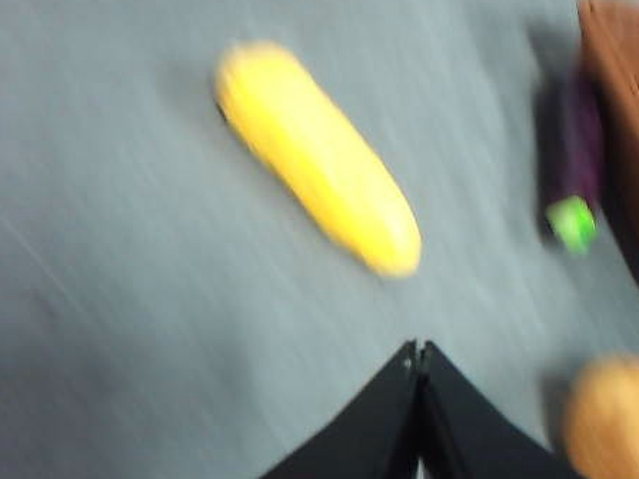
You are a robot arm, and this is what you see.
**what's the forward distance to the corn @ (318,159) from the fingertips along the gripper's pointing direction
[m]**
0.189 m.

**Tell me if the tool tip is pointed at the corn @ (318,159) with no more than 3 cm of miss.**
Nope.

